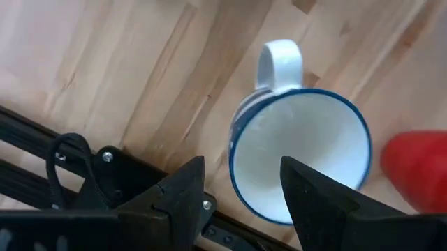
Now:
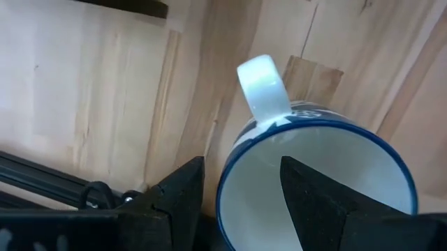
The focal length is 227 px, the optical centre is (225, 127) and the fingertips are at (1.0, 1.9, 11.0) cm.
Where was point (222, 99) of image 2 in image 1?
[219, 77]
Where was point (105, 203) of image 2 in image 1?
[76, 156]
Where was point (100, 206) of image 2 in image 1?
[69, 158]
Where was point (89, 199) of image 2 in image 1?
[56, 151]
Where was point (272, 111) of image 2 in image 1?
[286, 83]
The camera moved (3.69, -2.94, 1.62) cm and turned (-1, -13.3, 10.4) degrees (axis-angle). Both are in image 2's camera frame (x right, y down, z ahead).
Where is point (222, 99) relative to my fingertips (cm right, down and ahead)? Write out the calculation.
In image 1: (219, 77)
Lens distortion: small
Without the rotation = (219, 77) rotated by (1, 13.3, -10.4) degrees = (263, 69)
Disparity in x = 263 - 222 = 41 px
Pixels from centre = 263 - 225 = 38 px
Depth = (focal length · move right - pixels from centre · move ahead) / disparity = (227 · 3.69 - 38 · 1.62) / 41 = (837.63 - 61.56) / 41 = 776.07 / 41 = 18.9 cm
Right of the camera = (x - centre x) · depth / focal length = (222 - 225) · 18.9 / 227 = -0.2 cm
Down from the camera = (y - centre y) · depth / focal length = (99 - 127) · 18.9 / 227 = -2.3 cm
From the fingertips = (right, down, depth) - fingertips = (-0.2, -2.3, 18.9) - (1.0, 1.9, 11.0) = (-1.2, -4.2, 7.9) cm
If I closed now, would that point be between the fingertips? no
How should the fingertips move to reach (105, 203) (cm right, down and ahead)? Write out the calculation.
In image 1: (76, 156)
Lens distortion: small
Without the rotation = (76, 156) rotated by (1, 13.3, -10.4) degrees = (149, 168)
Disparity in x = 149 - 105 = 44 px
Pixels from centre = 149 - 225 = -76 px
Depth = (focal length · move right - pixels from centre · move ahead) / disparity = (227 · 3.69 - (-76) · 1.62) / 44 = (837.63 - (-123.12)) / 44 = 960.75 / 44 = 21.8 cm
Right of the camera ≈ -11.7 cm
Down from the camera ≈ 7.4 cm
From the fingertips = (right, down, depth) - fingertips = (-11.7, 7.4, 21.8) - (1.0, 1.9, 11.0) = (-12.7, 5.5, 10.8) cm
If I closed now, would that point be between the fingertips? no
